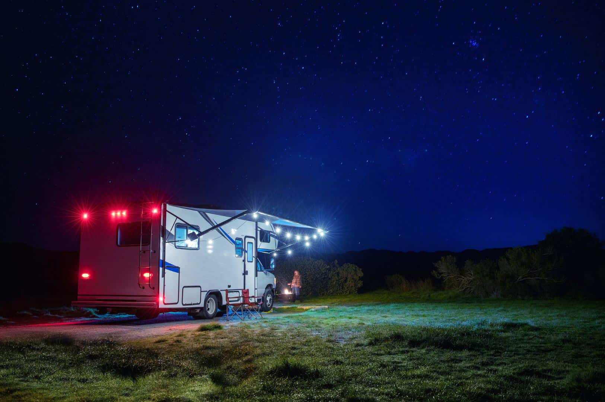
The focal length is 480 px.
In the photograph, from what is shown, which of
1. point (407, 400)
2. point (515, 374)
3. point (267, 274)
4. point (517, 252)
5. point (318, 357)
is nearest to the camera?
point (407, 400)

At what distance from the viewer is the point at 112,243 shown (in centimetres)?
1145

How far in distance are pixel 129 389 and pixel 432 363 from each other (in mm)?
3489

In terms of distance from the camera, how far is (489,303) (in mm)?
16594

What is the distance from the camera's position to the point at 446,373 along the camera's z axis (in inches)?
209

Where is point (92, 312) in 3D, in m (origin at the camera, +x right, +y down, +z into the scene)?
(-6.69, 3.53, 15.24)

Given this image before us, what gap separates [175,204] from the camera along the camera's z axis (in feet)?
37.4

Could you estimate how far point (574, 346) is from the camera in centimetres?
700

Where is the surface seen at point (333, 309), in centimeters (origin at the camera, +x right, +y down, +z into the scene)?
(103, 359, 1591)

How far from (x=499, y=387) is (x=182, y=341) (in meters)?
5.13

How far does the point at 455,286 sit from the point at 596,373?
16.5m

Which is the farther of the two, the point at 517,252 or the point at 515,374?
the point at 517,252

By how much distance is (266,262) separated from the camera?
16.1 metres

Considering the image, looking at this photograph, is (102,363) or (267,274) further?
(267,274)

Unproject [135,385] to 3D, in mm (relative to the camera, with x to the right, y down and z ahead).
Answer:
(-1757, 1939, 5039)

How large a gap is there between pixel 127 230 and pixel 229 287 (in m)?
3.36

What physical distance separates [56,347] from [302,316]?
7009mm

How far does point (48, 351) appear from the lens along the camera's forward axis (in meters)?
6.79

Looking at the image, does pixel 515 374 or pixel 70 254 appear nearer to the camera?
pixel 515 374

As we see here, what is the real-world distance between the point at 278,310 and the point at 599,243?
14.1m

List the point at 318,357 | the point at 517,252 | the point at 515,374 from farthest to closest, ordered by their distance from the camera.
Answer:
the point at 517,252 > the point at 318,357 > the point at 515,374

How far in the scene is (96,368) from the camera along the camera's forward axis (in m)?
5.84

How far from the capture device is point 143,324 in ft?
37.8
